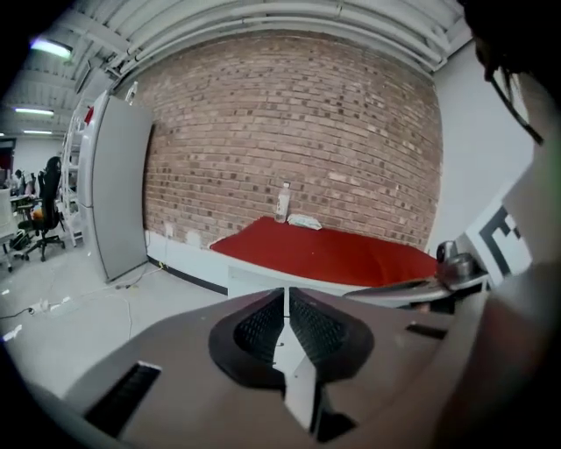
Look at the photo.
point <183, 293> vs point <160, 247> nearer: point <183, 293>
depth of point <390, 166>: 737 mm
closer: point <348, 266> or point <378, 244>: point <348, 266>
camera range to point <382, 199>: 792 mm
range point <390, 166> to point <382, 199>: 252 mm
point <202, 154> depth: 845 mm
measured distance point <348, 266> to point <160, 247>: 1552 mm
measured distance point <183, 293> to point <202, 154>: 1142 mm
